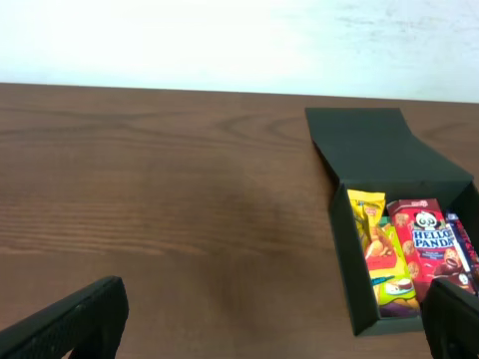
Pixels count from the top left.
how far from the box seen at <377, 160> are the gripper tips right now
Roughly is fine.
I'd put it at 45 cm.
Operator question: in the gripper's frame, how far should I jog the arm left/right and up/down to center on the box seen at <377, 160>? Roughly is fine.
It's 16 cm right and 12 cm down in the gripper's frame.
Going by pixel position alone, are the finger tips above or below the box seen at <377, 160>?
The finger tips appear below the box seen at <377, 160> in the 2D image.
